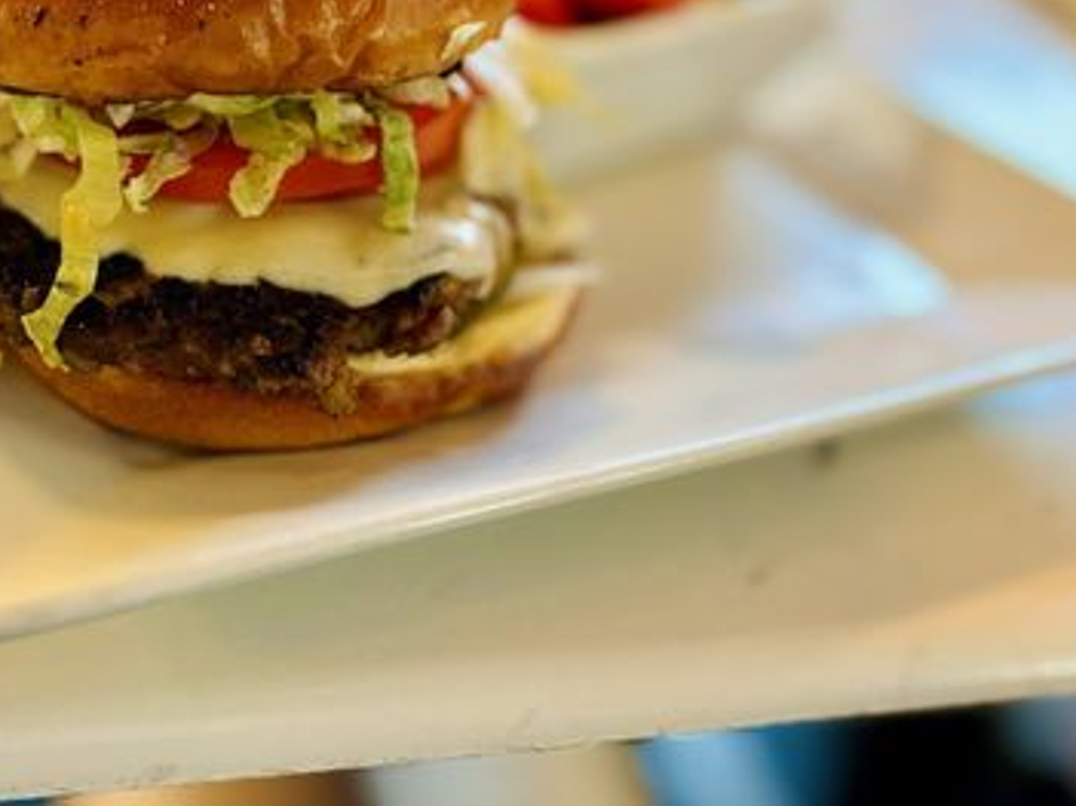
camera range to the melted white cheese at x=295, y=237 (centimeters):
41.7
